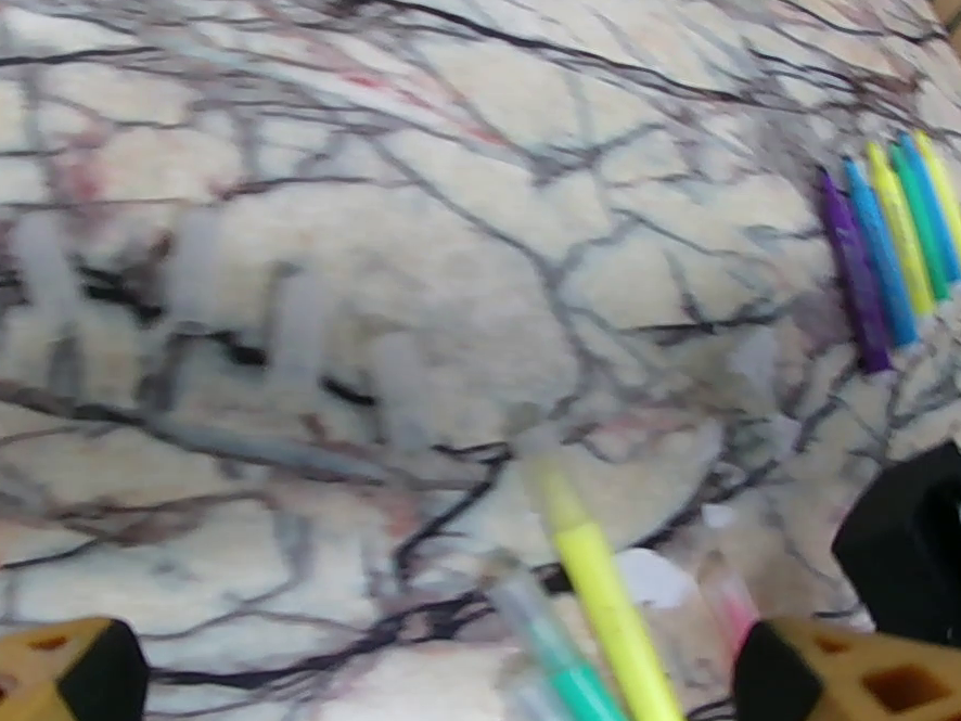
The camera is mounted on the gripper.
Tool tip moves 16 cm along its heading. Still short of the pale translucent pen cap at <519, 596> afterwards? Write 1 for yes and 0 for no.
0
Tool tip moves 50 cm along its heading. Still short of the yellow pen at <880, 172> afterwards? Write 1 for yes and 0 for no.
0
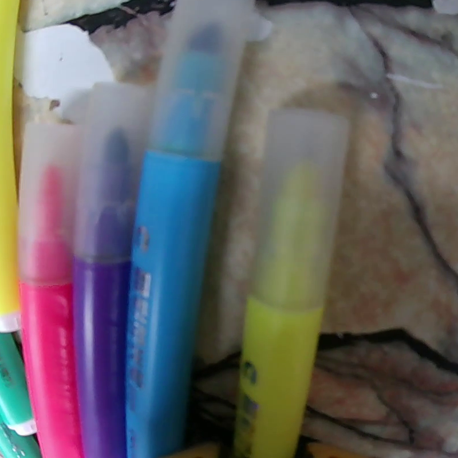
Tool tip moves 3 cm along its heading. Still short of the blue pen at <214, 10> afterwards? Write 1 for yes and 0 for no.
0
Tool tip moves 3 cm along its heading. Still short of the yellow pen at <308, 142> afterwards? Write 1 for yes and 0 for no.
0
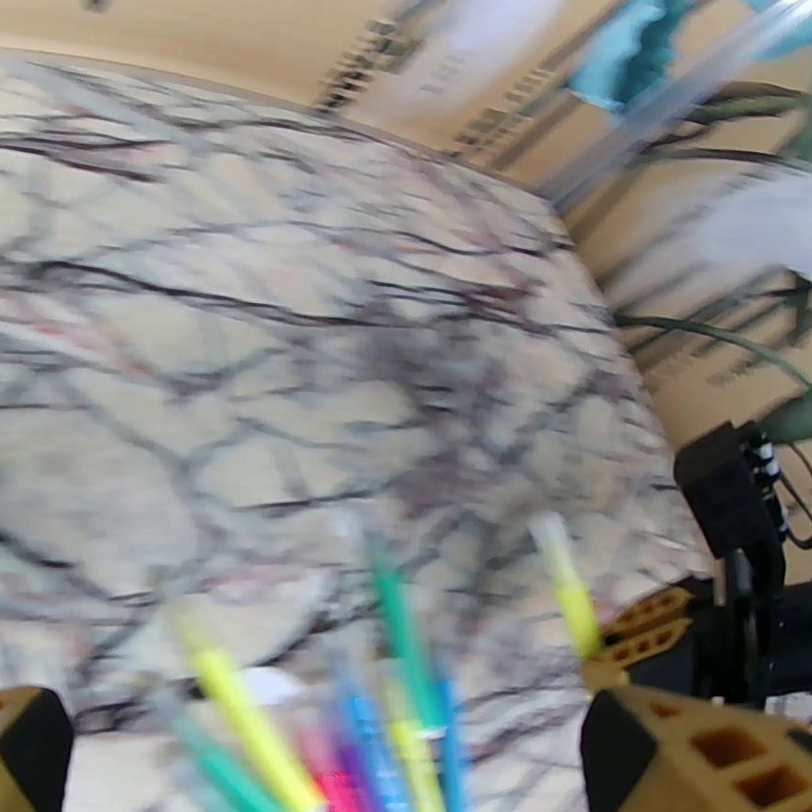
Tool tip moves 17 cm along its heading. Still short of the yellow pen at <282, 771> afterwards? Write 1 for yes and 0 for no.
0
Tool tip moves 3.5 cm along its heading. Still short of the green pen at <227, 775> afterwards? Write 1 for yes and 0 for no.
1
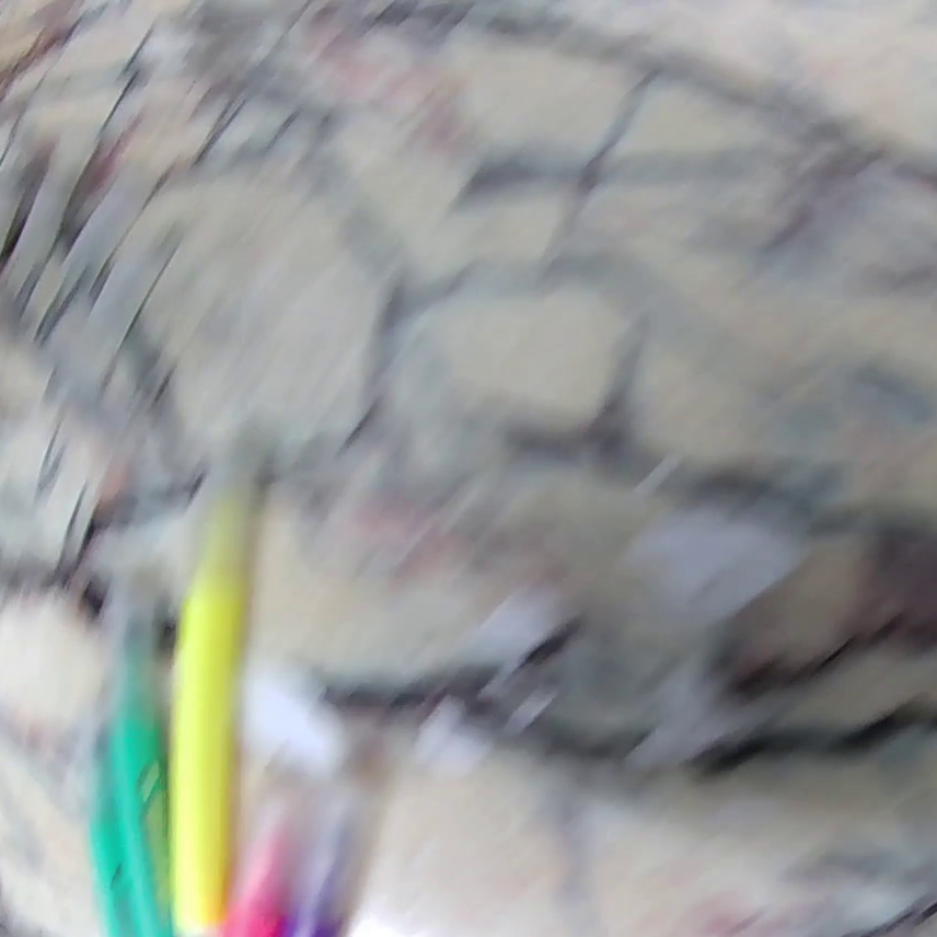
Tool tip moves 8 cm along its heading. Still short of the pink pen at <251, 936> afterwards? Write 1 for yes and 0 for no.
0
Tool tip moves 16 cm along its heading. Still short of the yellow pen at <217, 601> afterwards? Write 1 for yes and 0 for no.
0
